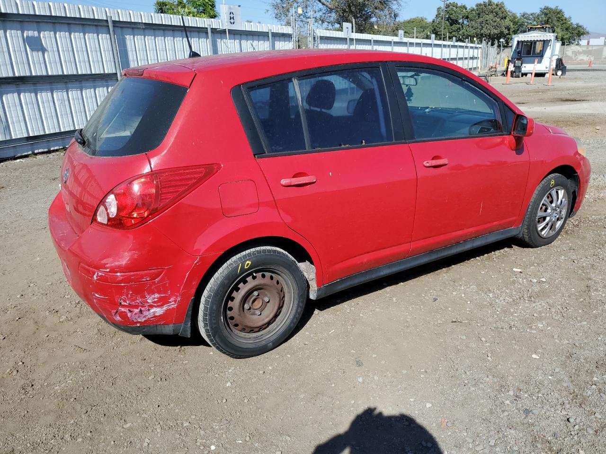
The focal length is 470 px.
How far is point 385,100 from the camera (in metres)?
3.38

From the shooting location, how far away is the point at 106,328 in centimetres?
350

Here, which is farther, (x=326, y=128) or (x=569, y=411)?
(x=326, y=128)

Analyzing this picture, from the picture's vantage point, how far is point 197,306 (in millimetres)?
2904

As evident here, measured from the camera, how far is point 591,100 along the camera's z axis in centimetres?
1753

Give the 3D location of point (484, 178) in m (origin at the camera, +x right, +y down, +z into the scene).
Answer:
(1.45, -0.38, 3.78)

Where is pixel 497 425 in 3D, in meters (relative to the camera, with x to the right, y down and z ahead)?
(1.03, 1.05, 2.50)

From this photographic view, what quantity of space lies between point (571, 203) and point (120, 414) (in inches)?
177

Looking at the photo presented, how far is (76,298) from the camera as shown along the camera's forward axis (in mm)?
3922

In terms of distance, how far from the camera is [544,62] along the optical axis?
32.4 m

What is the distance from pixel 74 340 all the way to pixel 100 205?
1.28m

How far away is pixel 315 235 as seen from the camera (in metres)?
3.09

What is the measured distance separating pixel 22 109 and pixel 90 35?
2304 millimetres

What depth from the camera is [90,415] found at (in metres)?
2.66

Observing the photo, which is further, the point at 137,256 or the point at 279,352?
the point at 279,352

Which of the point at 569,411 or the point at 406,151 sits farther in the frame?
the point at 406,151

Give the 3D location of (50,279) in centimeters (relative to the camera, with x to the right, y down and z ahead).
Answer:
(-227, 47, 425)

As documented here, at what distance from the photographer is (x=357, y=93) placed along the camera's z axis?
3338mm

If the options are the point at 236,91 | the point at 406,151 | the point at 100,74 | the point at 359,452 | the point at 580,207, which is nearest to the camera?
the point at 359,452

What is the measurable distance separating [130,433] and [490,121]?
3484 millimetres

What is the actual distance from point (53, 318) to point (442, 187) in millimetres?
3134

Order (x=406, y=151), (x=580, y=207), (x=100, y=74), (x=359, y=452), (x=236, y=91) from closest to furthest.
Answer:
(x=359, y=452) < (x=236, y=91) < (x=406, y=151) < (x=580, y=207) < (x=100, y=74)

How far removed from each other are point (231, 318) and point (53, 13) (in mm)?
8862
